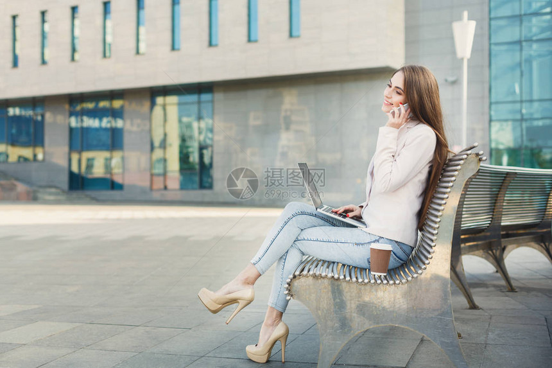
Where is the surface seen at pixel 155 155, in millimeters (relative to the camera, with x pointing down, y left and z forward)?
(-1445, 6022, 28531)

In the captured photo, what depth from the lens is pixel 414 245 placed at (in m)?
2.93

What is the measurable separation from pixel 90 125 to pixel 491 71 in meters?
20.1

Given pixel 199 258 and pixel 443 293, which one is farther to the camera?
pixel 199 258

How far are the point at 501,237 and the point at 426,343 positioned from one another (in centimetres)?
221

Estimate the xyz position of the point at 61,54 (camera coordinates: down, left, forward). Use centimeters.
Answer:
(-664, 1096, 2920)

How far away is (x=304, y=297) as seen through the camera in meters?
2.82

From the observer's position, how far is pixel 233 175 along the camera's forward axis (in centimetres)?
2331

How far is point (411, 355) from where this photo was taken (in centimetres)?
323

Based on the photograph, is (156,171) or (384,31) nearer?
(384,31)

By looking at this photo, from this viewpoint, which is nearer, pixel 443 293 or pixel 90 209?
pixel 443 293

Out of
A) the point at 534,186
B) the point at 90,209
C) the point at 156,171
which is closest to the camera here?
the point at 534,186

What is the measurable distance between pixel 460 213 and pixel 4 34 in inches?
1298

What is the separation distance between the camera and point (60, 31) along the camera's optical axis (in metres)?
29.6

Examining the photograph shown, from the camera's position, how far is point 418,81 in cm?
294

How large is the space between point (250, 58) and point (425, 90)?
22005 millimetres

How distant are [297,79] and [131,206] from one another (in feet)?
28.4

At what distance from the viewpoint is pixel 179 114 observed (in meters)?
27.8

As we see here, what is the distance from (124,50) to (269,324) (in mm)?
26300

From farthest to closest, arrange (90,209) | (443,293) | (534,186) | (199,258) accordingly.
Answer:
(90,209), (199,258), (534,186), (443,293)

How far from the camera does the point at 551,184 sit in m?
5.50

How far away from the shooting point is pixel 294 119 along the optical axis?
23719 millimetres

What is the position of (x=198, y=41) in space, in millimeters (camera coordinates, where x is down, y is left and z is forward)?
(-6392, 3498, 25578)
